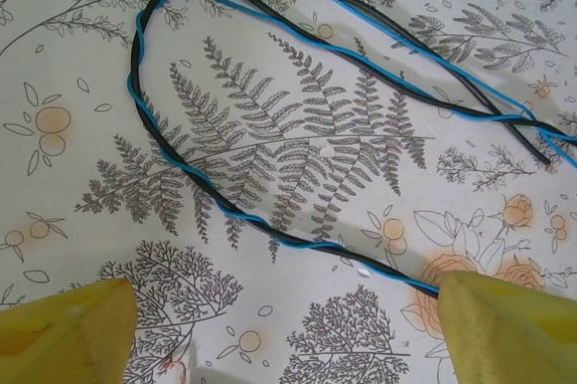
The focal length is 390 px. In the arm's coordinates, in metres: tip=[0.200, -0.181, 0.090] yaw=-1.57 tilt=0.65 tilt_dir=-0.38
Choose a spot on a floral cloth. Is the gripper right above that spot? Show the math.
Floral cloth: at (68, 200)
Going straight down, the gripper lands at: (237, 257)
Gap right in the picture ≈ -0.067 m
Gap up in the picture ≈ 0.025 m
Picture right, in the arm's axes = (cos(yaw), sin(yaw)) = (cos(-1.57), sin(-1.57)) = (0.001, -1.000)
Picture up, in the arm's axes = (-sin(yaw), cos(yaw)) = (1.000, 0.001)
Move = gap right * picture right + gap up * picture up = -0.067 * (0.001, -1.000) + 0.025 * (1.000, 0.001) = (0.025, 0.067) m
New position = tip + move = (0.200, -0.181) + (0.025, 0.067) = (0.225, -0.114) m
Distance to move = sqrt(0.025^2 + 0.067^2) = 0.072 m
Lined up (within 0.02 m)? 0.072 >= 0.02, so no
